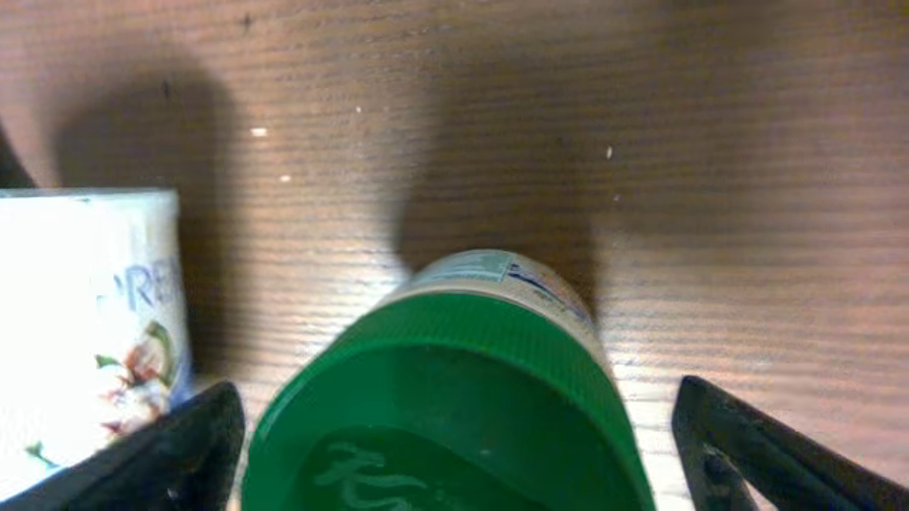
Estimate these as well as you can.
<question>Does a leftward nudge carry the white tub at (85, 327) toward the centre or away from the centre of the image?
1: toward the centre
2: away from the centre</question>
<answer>2</answer>
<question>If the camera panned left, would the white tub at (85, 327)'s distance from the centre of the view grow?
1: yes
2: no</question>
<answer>2</answer>
